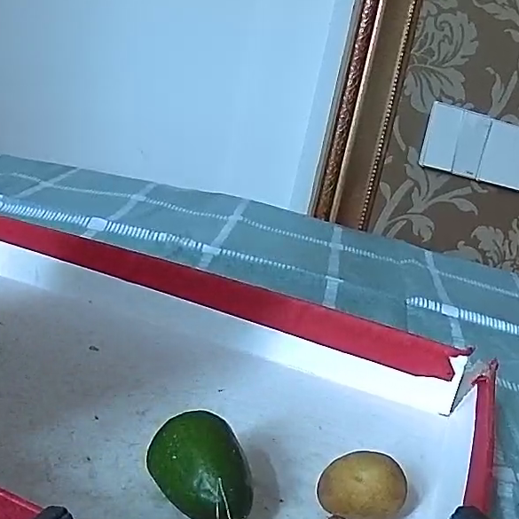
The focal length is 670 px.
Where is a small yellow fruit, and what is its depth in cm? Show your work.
Position in the image: (365, 485)
Edges: (316, 491), (407, 487)
Apparent span = √((407 − 316)² + (491 − 487)²) = 91 px
Physical span ≈ 3.1 cm
Distance from the camera = focal length × physical span ÷ apparent span = 670 × 3.1 ÷ 91 = 22.8 cm
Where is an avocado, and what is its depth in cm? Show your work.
Position in the image: (197, 461)
Edges: (165, 495), (244, 455)
Apparent span = √((244 − 165)² + (495 − 455)²) = 89 px
Physical span ≈ 2.9 cm
Distance from the camera = focal length × physical span ÷ apparent span = 670 × 2.9 ÷ 89 = 21.8 cm
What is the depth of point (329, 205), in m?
0.815
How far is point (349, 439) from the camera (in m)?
0.279
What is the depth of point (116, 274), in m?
0.339
